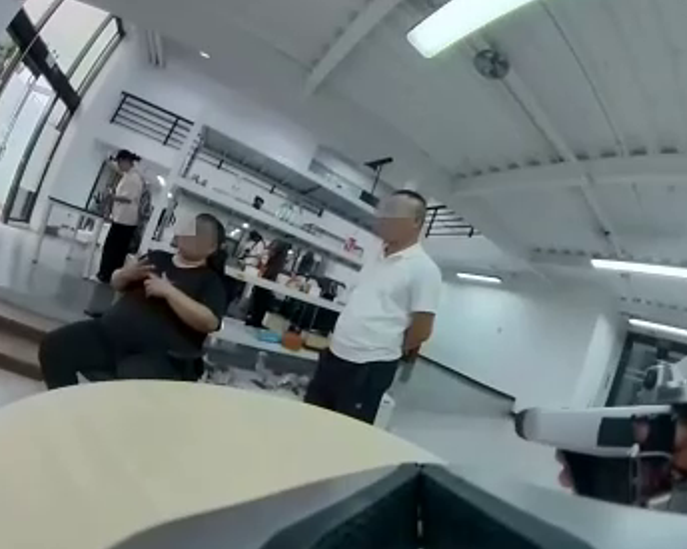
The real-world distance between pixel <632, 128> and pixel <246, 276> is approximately 9ft.
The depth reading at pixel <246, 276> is 7ft.
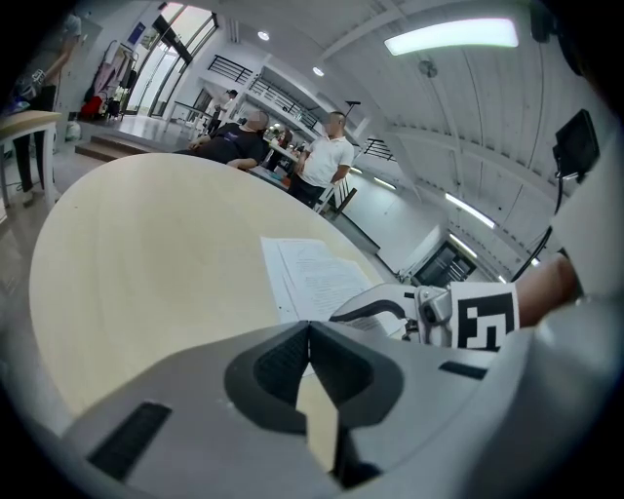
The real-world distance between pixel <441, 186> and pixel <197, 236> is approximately 16ft.
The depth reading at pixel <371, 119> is 7ft.
